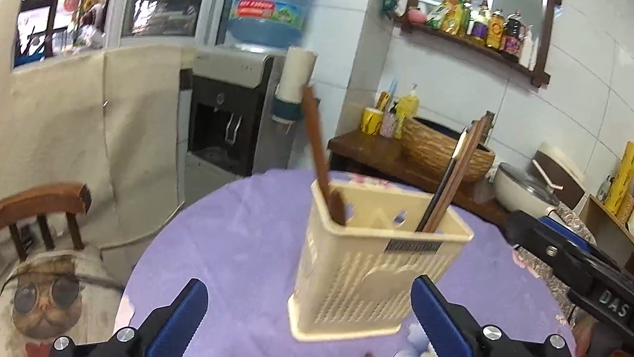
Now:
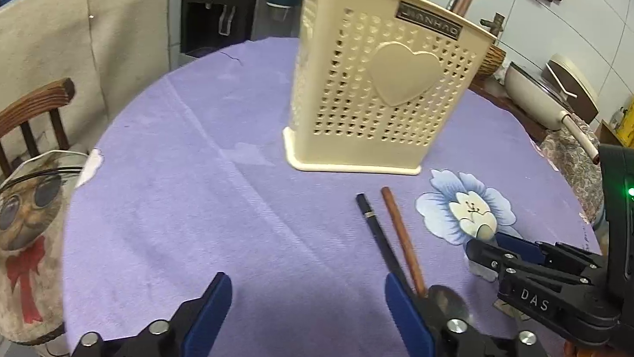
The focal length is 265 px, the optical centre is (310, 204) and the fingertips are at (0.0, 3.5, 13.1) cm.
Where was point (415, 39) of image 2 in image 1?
[398, 261]
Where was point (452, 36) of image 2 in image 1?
[431, 250]
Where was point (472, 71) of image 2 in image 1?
[445, 267]
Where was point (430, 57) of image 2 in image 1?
[408, 272]
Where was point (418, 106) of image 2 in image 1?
[396, 298]
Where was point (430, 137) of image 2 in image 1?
[407, 310]
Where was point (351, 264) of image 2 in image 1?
out of view
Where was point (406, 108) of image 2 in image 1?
[386, 302]
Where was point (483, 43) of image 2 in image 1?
[459, 247]
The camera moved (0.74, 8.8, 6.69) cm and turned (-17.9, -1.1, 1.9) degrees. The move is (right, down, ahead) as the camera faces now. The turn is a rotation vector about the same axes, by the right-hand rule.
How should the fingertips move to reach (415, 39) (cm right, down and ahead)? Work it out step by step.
In image 1: (398, 261)
Lens distortion: too large to triangulate
Depth ≈ 13.8 cm
Right of the camera ≈ 6.9 cm
Down from the camera ≈ -10.8 cm
From the fingertips = (right, down, depth) − fingertips = (6.9, -10.8, 13.8) − (0.0, 3.5, 13.1) = (6.9, -14.3, 0.7) cm
If I closed now, would that point be between the fingertips? no
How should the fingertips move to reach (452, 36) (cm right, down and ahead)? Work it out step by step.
In image 1: (431, 250)
Lens distortion: too large to triangulate
Depth ≈ 13.4 cm
Right of the camera ≈ 9.8 cm
Down from the camera ≈ -11.5 cm
From the fingertips = (right, down, depth) − fingertips = (9.8, -11.5, 13.4) − (0.0, 3.5, 13.1) = (9.8, -15.0, 0.3) cm
If I closed now, would that point be between the fingertips? no
